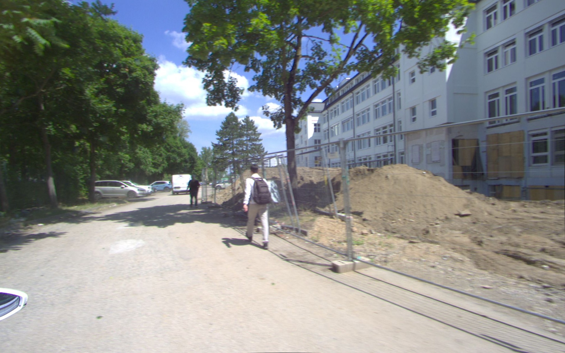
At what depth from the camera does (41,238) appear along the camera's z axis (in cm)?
726

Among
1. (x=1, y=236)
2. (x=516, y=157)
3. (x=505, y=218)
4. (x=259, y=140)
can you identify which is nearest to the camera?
(x=1, y=236)

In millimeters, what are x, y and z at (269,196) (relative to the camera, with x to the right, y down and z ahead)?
(-283, 296, 5946)

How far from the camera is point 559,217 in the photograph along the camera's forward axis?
30.0ft

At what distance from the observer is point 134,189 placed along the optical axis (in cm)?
2556

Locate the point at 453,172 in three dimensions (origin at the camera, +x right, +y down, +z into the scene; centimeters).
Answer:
(1640, -83, 2776)

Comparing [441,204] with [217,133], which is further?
[217,133]

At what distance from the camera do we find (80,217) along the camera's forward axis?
1130 centimetres

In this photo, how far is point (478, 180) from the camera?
28.2m

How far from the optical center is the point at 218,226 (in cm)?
877

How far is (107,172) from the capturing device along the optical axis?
102 ft

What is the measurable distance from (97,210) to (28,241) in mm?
7751

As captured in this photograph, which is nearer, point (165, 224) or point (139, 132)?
point (165, 224)

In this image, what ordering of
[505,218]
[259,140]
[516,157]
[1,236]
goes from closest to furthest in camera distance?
[1,236], [505,218], [516,157], [259,140]

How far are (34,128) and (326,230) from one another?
1498 cm

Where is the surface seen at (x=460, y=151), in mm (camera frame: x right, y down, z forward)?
(17239, -2862, 27992)

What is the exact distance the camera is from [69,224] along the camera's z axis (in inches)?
371

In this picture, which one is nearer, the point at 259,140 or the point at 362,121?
the point at 362,121

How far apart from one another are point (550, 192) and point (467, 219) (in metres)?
19.6

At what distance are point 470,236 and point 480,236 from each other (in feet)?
0.90

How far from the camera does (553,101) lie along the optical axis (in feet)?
71.8

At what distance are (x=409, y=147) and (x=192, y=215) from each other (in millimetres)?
29194

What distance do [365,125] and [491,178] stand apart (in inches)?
1006
